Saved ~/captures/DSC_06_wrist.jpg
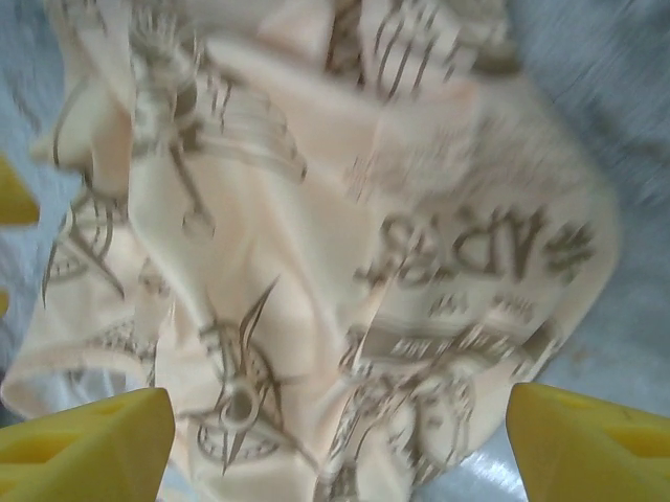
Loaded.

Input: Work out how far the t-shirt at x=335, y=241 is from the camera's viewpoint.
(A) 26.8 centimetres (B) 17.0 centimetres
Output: B
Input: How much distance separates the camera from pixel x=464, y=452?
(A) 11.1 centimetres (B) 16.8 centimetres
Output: B
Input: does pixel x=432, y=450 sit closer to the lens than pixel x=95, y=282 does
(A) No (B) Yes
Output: B
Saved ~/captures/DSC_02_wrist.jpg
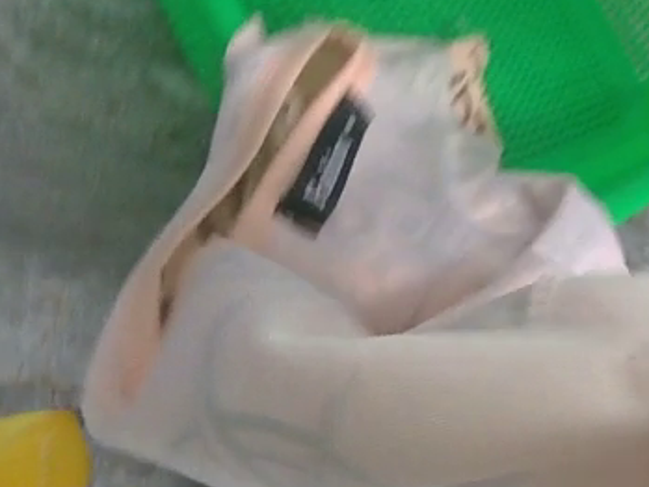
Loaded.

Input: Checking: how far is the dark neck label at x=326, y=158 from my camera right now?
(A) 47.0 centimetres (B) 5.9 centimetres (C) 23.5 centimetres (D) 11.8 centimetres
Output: C
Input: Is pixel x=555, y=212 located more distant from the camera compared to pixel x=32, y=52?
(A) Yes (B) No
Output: B
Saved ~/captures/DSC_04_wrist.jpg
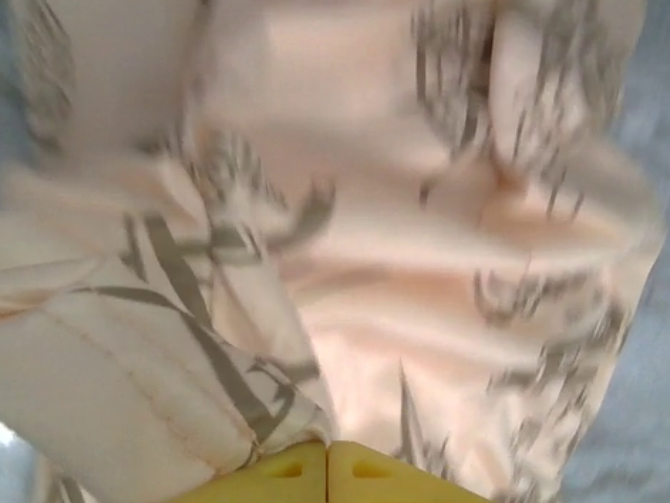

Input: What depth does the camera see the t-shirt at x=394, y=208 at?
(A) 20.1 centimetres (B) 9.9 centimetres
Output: A
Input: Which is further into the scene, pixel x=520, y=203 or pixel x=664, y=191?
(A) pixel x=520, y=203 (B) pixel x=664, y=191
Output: B
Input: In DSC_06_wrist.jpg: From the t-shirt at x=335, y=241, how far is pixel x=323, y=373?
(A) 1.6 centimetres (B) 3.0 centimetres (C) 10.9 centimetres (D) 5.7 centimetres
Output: D
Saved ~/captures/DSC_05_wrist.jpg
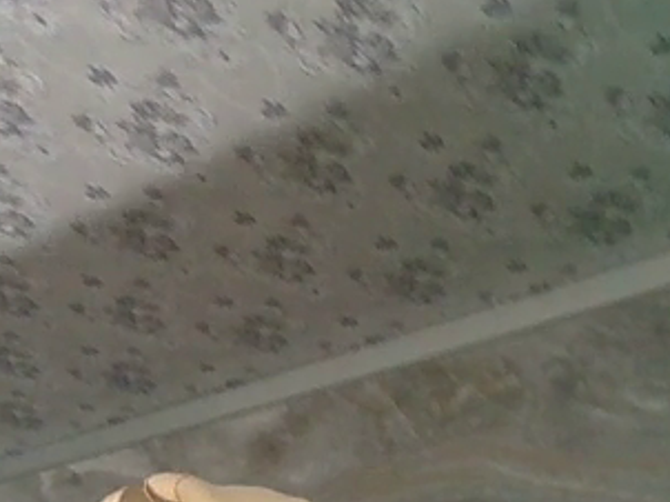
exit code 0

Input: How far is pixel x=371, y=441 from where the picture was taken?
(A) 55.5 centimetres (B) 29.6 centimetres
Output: A
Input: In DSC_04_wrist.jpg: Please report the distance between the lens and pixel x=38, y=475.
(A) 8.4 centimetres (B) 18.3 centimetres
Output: B
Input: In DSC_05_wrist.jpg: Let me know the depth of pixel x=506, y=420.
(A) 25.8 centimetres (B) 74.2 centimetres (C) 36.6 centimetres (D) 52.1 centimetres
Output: D
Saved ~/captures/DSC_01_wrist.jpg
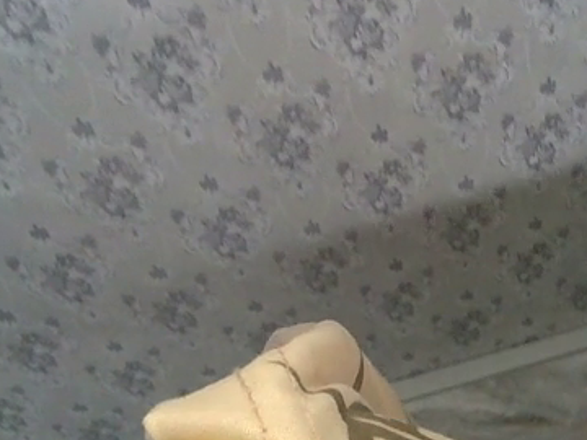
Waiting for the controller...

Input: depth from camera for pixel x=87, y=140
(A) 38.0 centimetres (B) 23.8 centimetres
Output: A
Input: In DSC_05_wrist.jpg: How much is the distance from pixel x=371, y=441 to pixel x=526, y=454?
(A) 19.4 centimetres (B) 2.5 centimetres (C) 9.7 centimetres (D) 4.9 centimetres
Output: C
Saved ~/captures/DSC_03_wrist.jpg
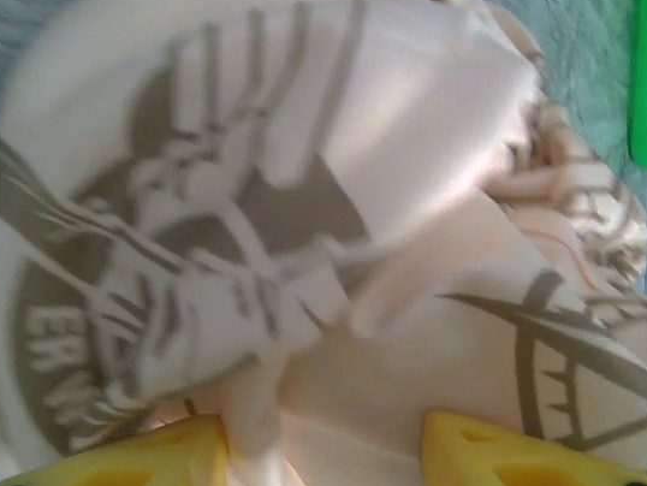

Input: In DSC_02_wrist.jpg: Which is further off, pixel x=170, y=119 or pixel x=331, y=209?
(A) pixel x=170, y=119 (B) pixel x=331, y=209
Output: A
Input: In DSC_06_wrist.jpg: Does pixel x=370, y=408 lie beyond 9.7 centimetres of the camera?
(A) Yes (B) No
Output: A
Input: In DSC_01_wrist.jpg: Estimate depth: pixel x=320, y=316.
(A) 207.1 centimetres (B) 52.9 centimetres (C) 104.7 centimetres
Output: B
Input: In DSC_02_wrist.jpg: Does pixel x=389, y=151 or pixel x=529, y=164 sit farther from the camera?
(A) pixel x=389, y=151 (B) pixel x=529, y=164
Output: B
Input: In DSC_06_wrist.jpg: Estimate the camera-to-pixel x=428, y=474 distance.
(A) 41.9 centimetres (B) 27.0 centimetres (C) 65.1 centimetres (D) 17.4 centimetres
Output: D
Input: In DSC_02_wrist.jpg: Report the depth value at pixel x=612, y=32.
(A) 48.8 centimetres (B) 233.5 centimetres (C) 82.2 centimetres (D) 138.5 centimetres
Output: A
